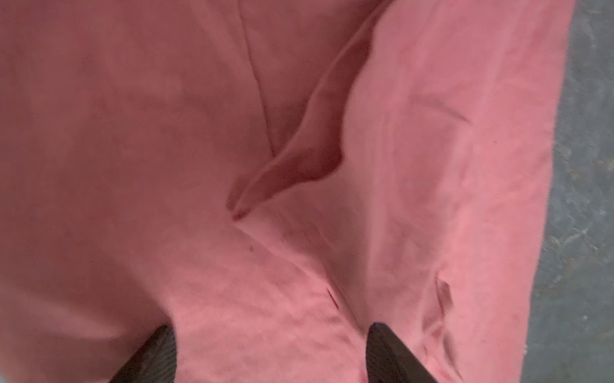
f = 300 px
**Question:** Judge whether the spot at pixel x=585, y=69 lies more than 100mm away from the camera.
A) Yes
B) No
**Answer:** A)

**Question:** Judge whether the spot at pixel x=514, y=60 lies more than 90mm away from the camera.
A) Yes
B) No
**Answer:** A)

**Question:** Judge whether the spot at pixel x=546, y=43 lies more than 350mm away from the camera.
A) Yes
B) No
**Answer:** B)

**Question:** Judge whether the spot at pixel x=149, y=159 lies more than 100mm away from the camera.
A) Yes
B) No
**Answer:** B)

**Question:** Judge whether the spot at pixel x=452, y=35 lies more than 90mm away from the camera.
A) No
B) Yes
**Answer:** B)

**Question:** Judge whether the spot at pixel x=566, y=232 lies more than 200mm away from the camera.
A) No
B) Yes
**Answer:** B)

